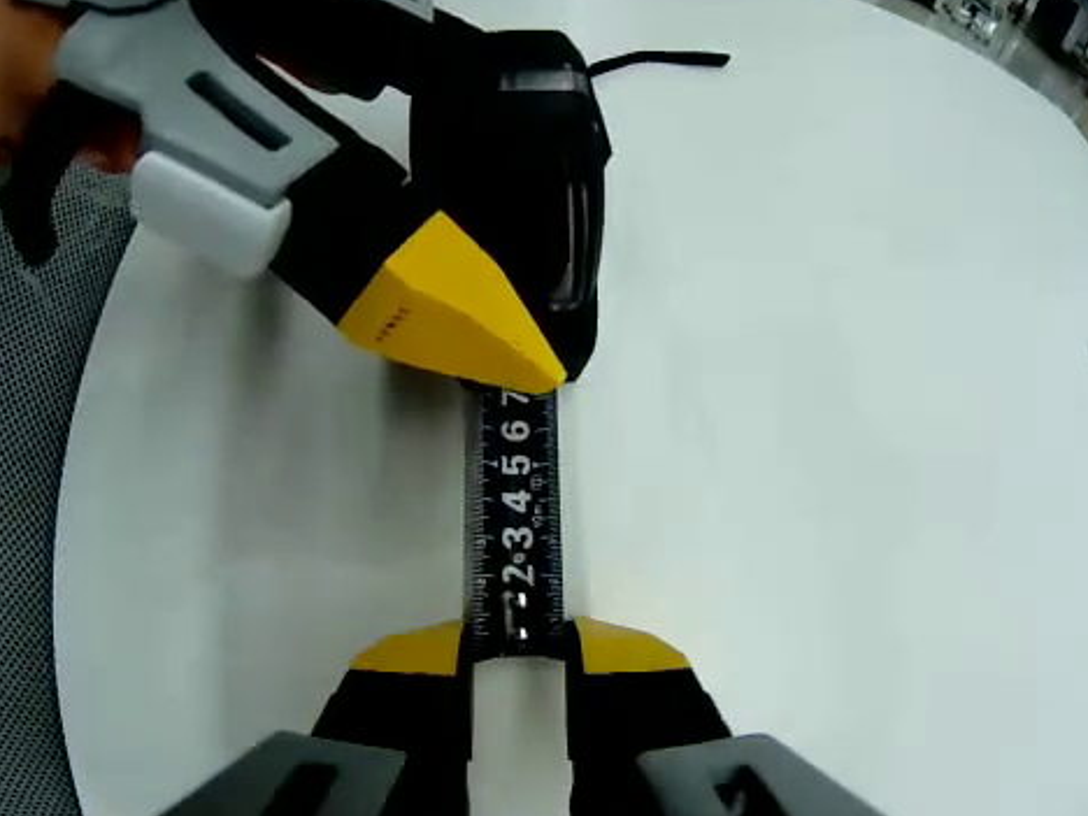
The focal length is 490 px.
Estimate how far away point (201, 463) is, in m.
0.145
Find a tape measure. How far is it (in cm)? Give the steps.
Position in the image: (512, 519)
Edge pixels: (468, 524), (559, 524)
Apparent size = 559 - 468 = 91 px
True size ≈ 2.3 cm
Depth = focal length × true size / apparent size = 490 × 2.3 / 91 = 12.4 cm
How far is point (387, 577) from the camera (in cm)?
13.0
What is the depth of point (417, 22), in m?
0.116
